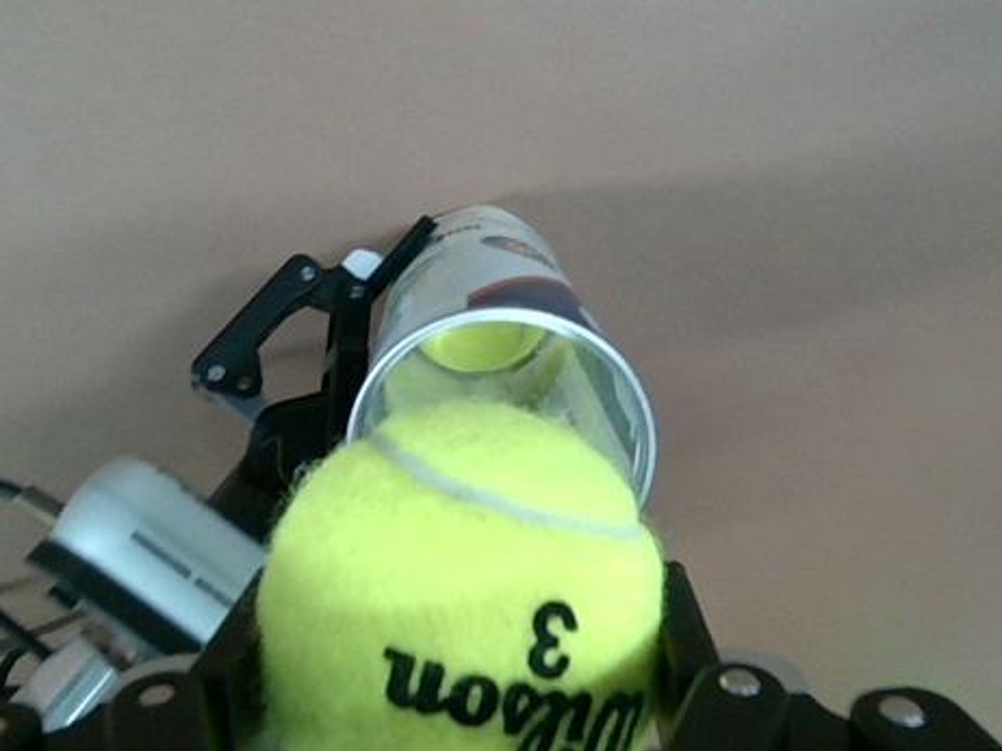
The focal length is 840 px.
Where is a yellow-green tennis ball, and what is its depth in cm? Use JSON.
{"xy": [465, 574], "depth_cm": 11.3}
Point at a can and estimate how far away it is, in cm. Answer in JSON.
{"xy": [484, 320], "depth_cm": 20.6}
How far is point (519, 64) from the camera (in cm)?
38.2
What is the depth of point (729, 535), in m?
0.456
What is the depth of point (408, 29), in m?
0.373
